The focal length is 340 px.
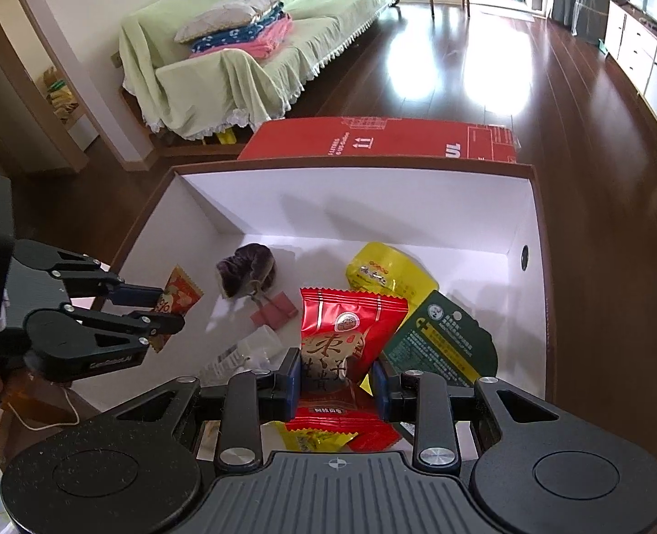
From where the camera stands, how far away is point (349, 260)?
34.6cm

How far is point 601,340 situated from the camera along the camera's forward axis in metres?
0.811

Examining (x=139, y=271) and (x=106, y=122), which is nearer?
(x=139, y=271)

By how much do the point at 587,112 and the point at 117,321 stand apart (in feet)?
7.306

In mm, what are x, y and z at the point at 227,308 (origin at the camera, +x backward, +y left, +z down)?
(-350, 108, 44)

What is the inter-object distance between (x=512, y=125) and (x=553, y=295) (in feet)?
5.366

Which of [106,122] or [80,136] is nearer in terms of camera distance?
[106,122]

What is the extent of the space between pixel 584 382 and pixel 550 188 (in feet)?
2.617

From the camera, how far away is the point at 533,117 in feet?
4.672

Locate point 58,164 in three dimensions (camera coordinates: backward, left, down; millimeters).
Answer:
(-2179, 2363, -912)

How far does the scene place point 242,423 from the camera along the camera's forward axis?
69 mm

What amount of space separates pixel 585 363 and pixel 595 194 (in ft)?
2.514

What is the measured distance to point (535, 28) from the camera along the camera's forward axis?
2.162m

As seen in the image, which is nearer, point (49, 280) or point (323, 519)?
point (323, 519)

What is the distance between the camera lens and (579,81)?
1.577 m

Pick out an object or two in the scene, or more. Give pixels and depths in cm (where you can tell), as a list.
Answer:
- green sofa (256, 52)
- red snack packet (344, 325): 12.5 cm

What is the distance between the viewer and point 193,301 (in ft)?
0.867

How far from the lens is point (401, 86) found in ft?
5.732
